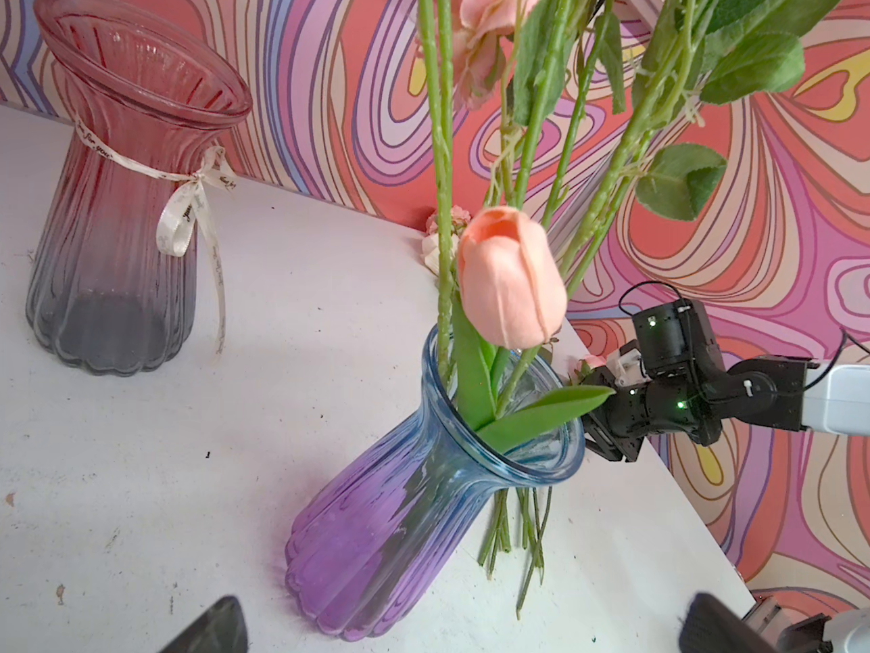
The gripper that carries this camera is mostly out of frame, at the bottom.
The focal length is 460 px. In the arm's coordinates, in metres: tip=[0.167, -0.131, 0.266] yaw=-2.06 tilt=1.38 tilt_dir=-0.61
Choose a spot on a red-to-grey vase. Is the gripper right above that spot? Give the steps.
Red-to-grey vase: at (128, 198)
Spot straight below the gripper: below the picture
Error right in the picture ~ -0.161 m
Error up in the picture ~ 0.227 m
Picture right, in the arm's axes = (cos(yaw), sin(yaw)) = (cos(-2.06), sin(-2.06)) = (-0.470, -0.883)
Picture up, in the arm's axes = (-sin(yaw), cos(yaw)) = (0.883, -0.470)
Move = error right * picture right + error up * picture up = -0.161 * (-0.470, -0.883) + 0.227 * (0.883, -0.470) = (0.276, 0.035) m
Target = tip + move = (0.167, -0.131) + (0.276, 0.035) = (0.443, -0.096) m
Length of the move = sqrt(0.276**2 + 0.035**2) = 0.278 m
Lined up (within 0.02 m)? 0.278 >= 0.02, so no
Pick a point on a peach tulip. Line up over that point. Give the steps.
Peach tulip: at (510, 276)
Spot straight below the gripper: below the picture
Error right in the picture ~ -0.008 m
Error up in the picture ~ 0.073 m
Picture right, in the arm's axes = (cos(yaw), sin(yaw)) = (cos(-2.06), sin(-2.06)) = (-0.470, -0.883)
Picture up, in the arm's axes = (-sin(yaw), cos(yaw)) = (0.883, -0.470)
Move = error right * picture right + error up * picture up = -0.008 * (-0.470, -0.883) + 0.073 * (0.883, -0.470) = (0.068, -0.027) m
Target = tip + move = (0.167, -0.131) + (0.068, -0.027) = (0.235, -0.158) m
Length of the move = sqrt(0.068**2 + (-0.027)**2) = 0.073 m
Already lined up (within 0.02 m)? 0.073 >= 0.02, so no
